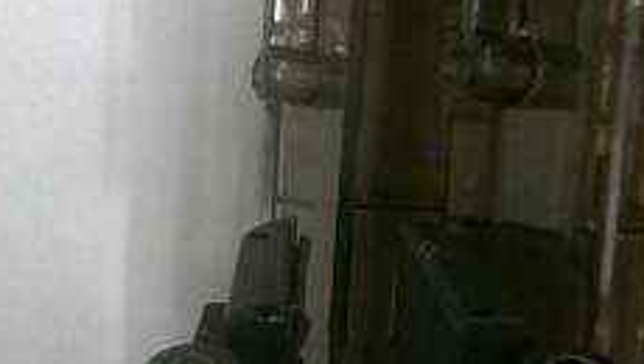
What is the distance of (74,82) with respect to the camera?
5.77 inches

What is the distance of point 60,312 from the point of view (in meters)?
0.146

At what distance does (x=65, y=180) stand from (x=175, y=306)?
0.043 metres

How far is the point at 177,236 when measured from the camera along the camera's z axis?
159 mm

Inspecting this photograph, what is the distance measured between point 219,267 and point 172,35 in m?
0.062

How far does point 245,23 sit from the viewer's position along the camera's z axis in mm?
166

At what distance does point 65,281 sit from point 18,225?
18mm

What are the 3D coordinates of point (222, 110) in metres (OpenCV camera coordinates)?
(-0.027, -0.019, 0.164)

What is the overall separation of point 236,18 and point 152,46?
24 mm

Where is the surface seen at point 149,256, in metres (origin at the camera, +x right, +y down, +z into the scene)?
(-0.045, 0.019, 0.156)

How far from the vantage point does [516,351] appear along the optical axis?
7.3cm

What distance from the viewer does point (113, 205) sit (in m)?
0.152

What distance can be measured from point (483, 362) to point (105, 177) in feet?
0.360

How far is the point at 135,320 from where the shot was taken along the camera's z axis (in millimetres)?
155

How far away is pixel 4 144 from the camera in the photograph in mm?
140

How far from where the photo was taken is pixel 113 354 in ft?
0.500

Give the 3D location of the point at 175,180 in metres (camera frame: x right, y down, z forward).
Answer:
(-0.039, 0.000, 0.159)

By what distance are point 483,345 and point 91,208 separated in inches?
4.31
